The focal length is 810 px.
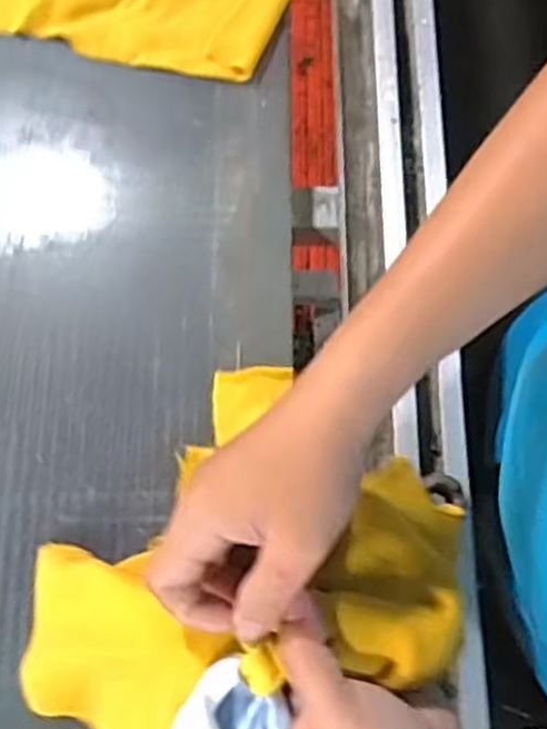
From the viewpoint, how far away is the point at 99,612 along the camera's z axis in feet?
1.570

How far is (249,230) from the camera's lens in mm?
634

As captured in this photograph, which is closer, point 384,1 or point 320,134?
point 384,1

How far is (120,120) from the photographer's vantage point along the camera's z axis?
666 millimetres

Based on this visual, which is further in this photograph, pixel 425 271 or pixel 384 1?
pixel 384 1

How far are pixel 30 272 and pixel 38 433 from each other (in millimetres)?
123

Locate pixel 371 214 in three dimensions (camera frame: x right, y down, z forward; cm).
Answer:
(7.9, -11.9, 63.3)

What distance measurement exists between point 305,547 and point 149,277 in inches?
12.06

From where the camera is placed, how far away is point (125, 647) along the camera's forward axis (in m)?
0.455

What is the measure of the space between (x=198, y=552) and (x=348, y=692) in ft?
0.333

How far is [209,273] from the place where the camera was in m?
0.621

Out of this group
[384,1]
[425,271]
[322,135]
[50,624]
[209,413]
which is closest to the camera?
[425,271]

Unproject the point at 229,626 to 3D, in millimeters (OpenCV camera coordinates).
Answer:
(-20, 125, 398)

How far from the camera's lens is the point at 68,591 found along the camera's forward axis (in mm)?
498

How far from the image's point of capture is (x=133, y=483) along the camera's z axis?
0.584 metres

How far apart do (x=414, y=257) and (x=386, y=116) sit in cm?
30.5

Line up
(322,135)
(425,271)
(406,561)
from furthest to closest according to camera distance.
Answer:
(322,135) > (406,561) > (425,271)

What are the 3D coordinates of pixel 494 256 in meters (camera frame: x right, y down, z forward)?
(0.102, -0.050, 0.366)

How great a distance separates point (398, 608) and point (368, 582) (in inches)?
0.77

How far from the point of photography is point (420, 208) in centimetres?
63.3

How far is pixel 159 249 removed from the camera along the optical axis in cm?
62.5

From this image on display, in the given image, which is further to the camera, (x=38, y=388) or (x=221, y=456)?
(x=38, y=388)

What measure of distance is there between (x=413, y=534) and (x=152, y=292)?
27.7 centimetres
